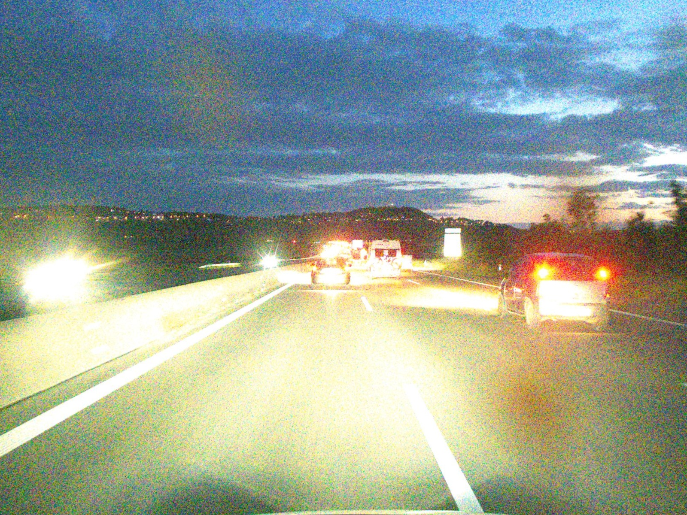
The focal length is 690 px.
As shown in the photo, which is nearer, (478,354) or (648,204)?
(478,354)

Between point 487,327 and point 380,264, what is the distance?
27832 mm

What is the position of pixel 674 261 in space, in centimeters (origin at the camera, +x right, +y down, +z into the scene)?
(1626, 19, 3384)

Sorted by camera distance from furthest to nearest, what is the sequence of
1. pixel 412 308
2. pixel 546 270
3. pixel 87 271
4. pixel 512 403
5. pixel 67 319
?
pixel 87 271, pixel 412 308, pixel 546 270, pixel 67 319, pixel 512 403

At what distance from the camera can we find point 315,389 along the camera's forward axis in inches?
319

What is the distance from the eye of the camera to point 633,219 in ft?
133

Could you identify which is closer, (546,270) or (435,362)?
(435,362)

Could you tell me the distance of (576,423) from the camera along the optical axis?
6499 millimetres

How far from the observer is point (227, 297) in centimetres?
2085

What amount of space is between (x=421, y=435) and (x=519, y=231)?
63362mm

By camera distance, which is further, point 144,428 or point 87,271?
point 87,271

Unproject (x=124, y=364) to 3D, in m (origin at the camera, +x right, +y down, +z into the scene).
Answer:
(-3.07, 1.43, 9.79)

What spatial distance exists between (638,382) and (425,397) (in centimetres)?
297

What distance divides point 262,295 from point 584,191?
30.9 meters

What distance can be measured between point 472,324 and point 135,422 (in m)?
10.5

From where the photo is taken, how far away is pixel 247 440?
5.97 meters

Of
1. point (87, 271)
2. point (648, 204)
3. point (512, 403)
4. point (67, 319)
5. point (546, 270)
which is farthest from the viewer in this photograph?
point (87, 271)

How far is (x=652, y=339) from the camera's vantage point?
13229 mm

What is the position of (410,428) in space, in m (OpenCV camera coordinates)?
(0.60, 1.47, 6.25)

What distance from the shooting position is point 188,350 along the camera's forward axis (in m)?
11.3

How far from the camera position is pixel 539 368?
9640 mm

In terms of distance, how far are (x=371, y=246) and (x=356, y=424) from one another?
37374mm

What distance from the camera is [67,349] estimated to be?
8861mm
